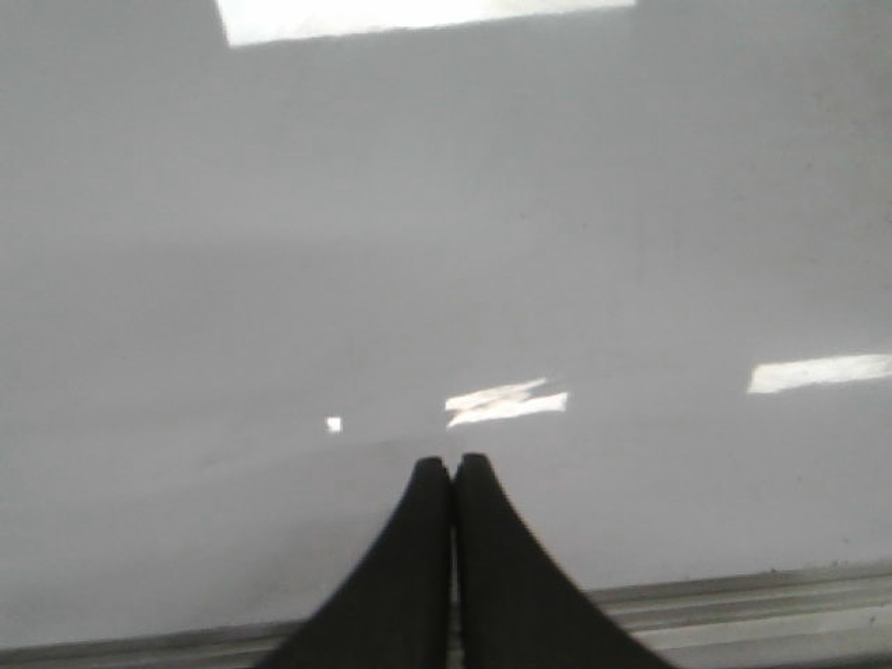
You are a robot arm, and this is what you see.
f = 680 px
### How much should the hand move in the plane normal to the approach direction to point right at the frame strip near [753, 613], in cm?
You'd move 6.5 cm right and 4.1 cm down.

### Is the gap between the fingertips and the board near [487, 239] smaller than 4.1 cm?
no

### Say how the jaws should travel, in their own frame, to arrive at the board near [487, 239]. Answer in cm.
You'd move 0.9 cm right, 3.2 cm up and 6.1 cm forward.

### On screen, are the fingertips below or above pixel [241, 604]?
In the shot, the fingertips are above pixel [241, 604].

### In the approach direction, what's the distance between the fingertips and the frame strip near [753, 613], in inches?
Roughly 0.7 in.

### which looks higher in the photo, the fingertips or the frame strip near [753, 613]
In the photo, the fingertips appear higher than the frame strip near [753, 613].

